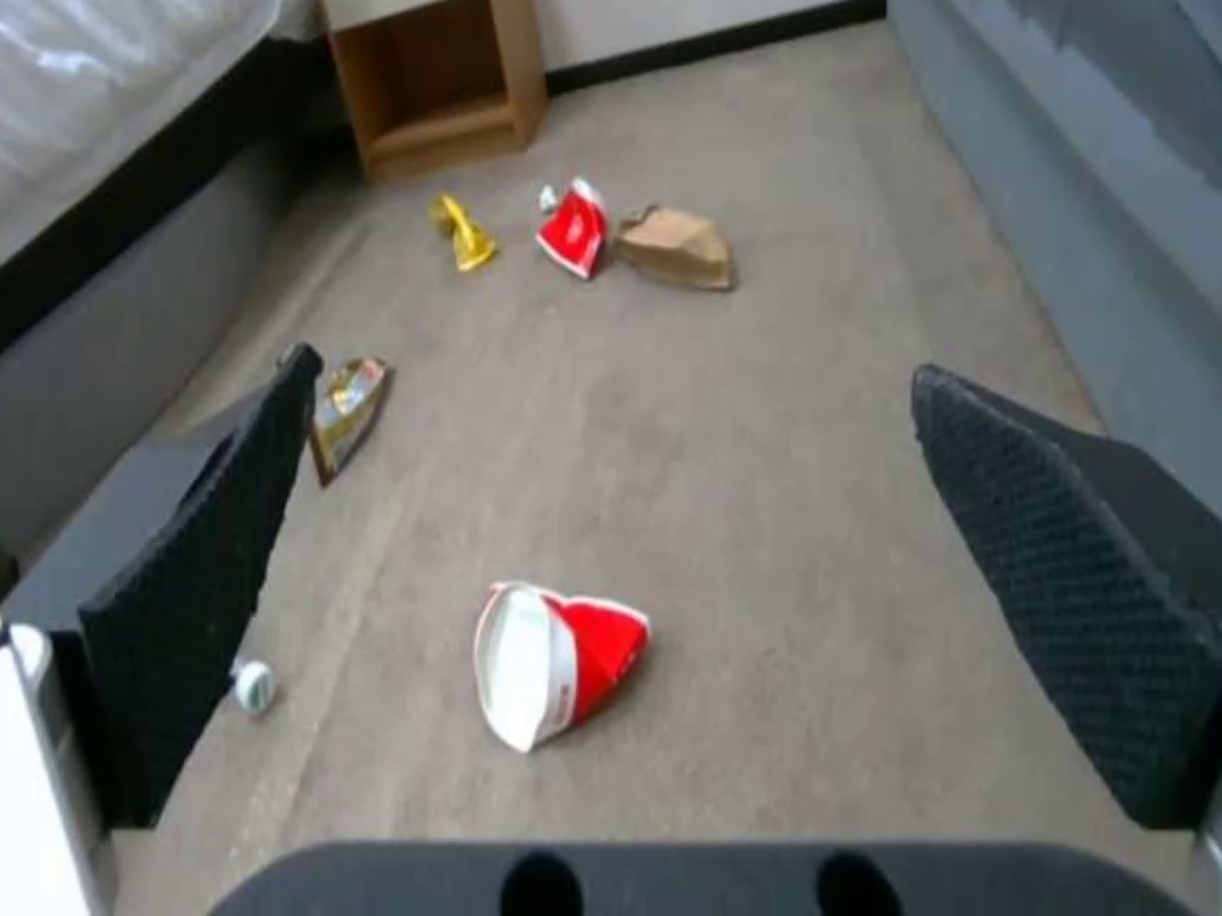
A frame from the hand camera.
Query: Can the hand, opened 0.2 metres, get around the crushed paper cup at (550, 655)? Return a boolean.
Result: True
